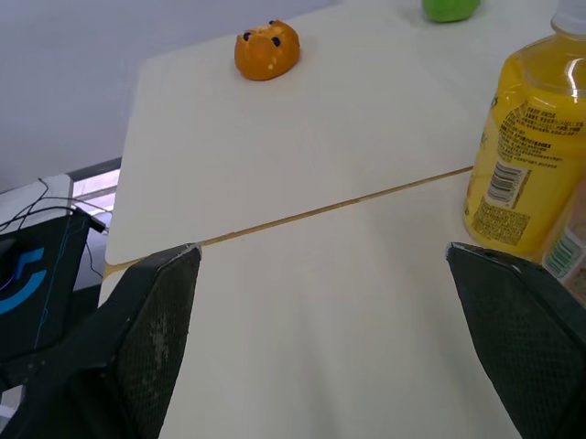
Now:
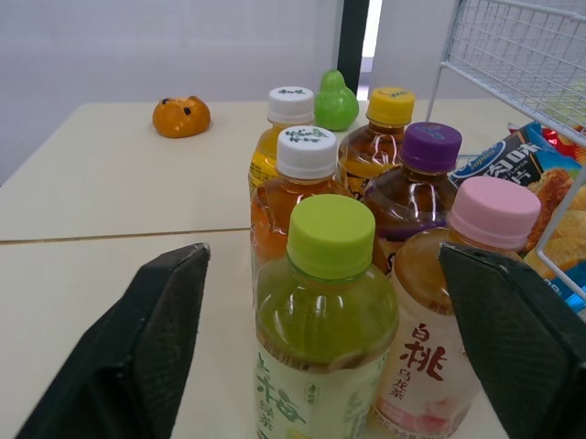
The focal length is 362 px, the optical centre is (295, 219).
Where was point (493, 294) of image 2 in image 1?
on the gripper
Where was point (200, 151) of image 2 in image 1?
[308, 88]
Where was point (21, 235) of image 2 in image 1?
[168, 239]
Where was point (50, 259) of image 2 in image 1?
[216, 262]
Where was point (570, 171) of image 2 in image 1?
out of view
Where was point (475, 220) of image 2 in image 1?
out of view
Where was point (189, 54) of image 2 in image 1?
out of view
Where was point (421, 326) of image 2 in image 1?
out of view
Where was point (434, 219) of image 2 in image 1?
out of view
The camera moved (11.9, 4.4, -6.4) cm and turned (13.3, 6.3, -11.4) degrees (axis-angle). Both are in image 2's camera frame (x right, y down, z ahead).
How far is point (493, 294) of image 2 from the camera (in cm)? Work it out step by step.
In image 1: it moves with the camera, so can't triangulate
Depth ≈ 7.6 cm
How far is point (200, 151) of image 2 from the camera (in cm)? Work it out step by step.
In image 1: (308, 88)
Lens distortion: small
Without the rotation = (308, 88) rotated by (-13.3, -6.3, 11.4) degrees = (285, 178)
Shift in x = 285 − 200 = 85 px
Pixels from centre = 285 − 295 = -10 px
Depth = (focal length × move right − pixels from centre × move ahead) / shift = (362 × 11.9 − (-10) × (-6.4)) / 85 = (4307.8 − 64) / 85 = 4243.8 / 85 = 49.9 cm
